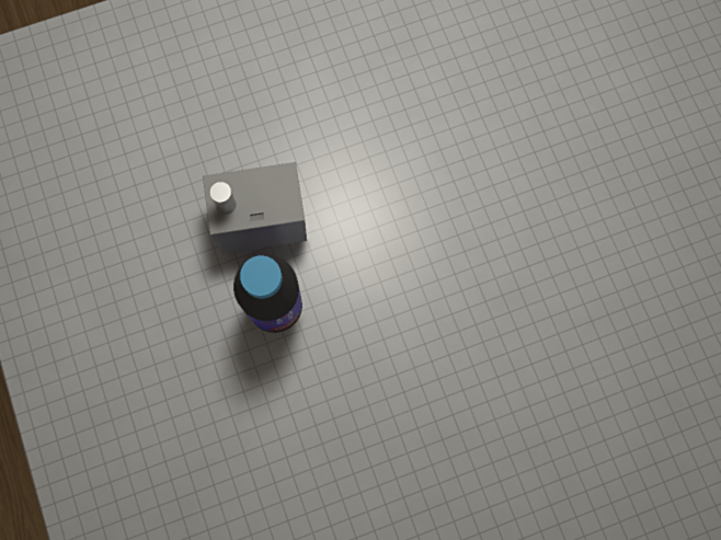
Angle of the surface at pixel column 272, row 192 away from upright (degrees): 90
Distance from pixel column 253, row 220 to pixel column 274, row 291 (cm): 10.6
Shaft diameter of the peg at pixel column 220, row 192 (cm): 1.7
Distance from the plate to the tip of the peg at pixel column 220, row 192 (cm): 3.5
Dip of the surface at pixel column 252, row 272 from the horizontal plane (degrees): 0
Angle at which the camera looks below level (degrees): 78
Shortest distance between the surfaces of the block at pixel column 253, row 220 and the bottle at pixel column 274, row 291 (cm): 3.1
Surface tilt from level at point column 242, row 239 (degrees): 90
